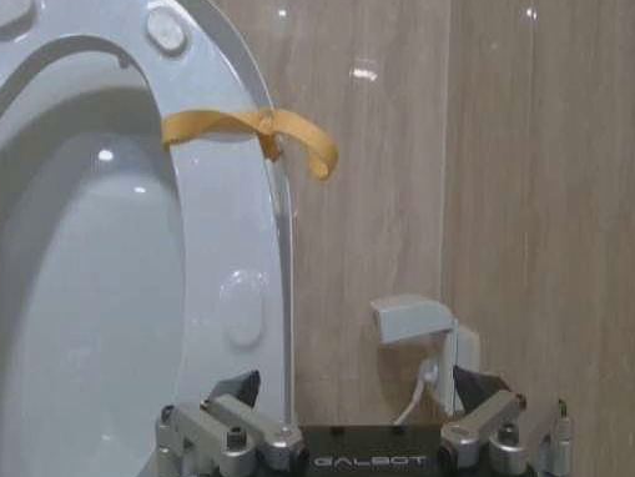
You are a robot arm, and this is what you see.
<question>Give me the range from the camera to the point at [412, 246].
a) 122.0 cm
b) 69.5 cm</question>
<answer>b)</answer>
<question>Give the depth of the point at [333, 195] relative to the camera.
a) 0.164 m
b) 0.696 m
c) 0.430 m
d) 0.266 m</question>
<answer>b)</answer>
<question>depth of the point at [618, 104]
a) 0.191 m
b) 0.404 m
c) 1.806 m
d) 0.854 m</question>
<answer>b)</answer>
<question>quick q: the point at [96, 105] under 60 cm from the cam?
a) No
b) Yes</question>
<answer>b)</answer>
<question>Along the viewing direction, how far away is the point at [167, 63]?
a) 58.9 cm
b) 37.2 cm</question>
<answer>b)</answer>
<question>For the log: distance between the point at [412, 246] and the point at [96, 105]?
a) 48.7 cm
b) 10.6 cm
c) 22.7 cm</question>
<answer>a)</answer>
